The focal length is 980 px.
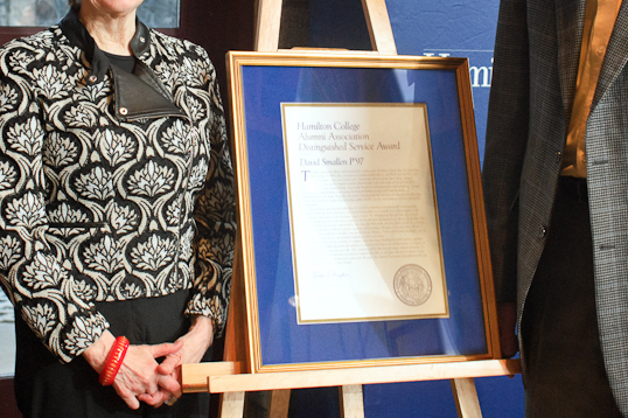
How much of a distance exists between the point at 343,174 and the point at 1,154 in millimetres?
582

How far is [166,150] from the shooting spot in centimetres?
162

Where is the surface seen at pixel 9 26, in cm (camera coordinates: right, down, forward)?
(-80, -48, 252)

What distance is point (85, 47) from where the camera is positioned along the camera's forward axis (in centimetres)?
162

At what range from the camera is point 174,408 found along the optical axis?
170 cm

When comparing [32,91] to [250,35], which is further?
[250,35]

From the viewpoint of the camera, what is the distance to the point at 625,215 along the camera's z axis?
5.03 ft

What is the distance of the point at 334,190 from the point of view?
1.72 metres

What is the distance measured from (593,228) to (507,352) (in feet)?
1.14

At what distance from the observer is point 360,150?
5.72 ft

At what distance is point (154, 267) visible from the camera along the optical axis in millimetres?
1633

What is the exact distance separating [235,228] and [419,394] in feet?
3.18

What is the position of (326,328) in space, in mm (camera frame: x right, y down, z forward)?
(20, 201, 1687)

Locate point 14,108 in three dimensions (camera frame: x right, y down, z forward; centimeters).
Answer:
(-48, -16, 155)

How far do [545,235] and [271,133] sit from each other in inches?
19.3

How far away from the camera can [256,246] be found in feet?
5.45

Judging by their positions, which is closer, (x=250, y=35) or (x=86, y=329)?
(x=86, y=329)

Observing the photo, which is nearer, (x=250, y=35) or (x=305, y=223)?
(x=305, y=223)

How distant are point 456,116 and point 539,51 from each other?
224 mm

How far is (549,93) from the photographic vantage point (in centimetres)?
163

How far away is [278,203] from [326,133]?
0.16m
